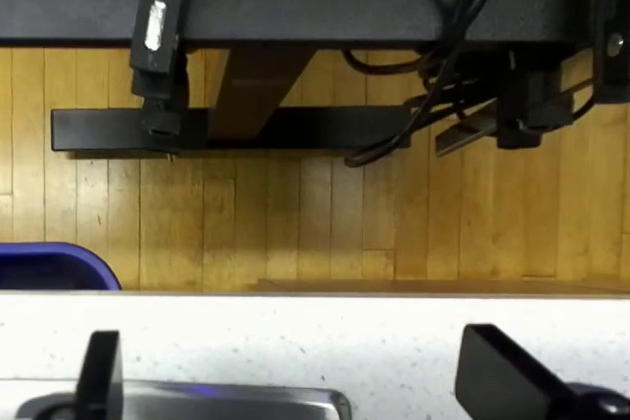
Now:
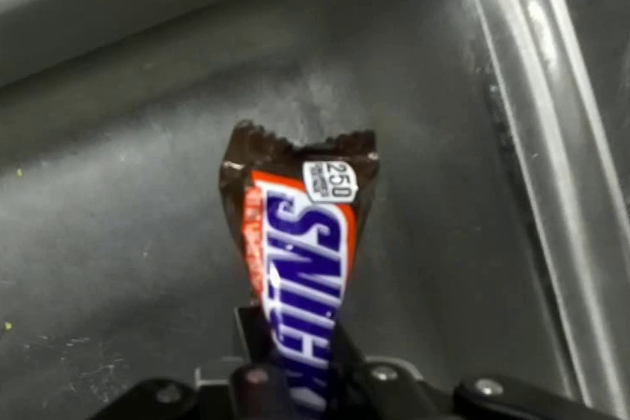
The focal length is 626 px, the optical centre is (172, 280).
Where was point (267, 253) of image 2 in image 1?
out of view
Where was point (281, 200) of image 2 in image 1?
out of view
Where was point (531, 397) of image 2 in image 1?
on the gripper
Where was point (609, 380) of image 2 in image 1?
out of view
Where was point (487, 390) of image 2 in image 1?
on the gripper
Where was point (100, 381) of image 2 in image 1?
out of view
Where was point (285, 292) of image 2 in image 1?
out of view
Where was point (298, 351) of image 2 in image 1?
out of view
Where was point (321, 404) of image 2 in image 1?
out of view
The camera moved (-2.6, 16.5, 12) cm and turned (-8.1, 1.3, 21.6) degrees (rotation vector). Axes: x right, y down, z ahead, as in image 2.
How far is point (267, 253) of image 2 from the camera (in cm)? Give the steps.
Match in image 1: out of view, so can't triangulate
Depth by eye ≈ 14.7 cm
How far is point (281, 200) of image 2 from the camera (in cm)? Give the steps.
Match in image 1: out of view, so can't triangulate
Depth by eye ≈ 14.6 cm
